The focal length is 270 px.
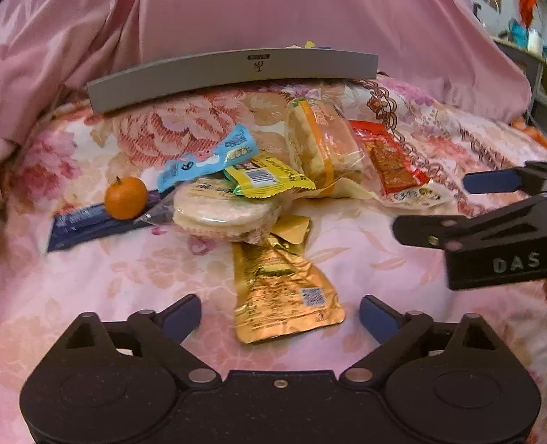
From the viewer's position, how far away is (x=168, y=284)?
0.529 ft

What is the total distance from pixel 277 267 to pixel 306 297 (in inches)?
1.08

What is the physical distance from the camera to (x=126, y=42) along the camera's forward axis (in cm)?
34.8

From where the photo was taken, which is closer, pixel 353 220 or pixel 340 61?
pixel 353 220

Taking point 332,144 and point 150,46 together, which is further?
point 150,46

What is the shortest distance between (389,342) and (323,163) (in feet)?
0.49

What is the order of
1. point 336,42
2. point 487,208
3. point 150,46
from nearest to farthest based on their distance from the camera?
point 487,208 < point 150,46 < point 336,42

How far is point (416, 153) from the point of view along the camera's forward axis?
301mm

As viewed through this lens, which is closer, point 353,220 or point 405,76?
point 353,220

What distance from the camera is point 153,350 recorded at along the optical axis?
0.220ft

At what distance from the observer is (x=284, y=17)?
1.501ft

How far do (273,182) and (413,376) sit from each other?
0.15 meters

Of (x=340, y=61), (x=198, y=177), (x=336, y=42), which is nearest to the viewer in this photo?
(x=198, y=177)

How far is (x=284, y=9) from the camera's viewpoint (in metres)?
0.45

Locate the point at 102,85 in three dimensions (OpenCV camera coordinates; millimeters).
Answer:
(-170, -138, 200)

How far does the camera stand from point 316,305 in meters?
0.15

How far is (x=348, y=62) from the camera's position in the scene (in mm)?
275

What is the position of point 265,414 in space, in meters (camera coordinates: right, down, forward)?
(-0.002, 0.041, 0.046)

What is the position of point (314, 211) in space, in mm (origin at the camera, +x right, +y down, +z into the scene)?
(33, -8, 211)

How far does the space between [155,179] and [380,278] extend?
21.5 centimetres

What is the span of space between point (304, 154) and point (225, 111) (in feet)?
0.36

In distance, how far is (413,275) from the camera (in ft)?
0.54

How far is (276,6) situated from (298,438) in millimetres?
643
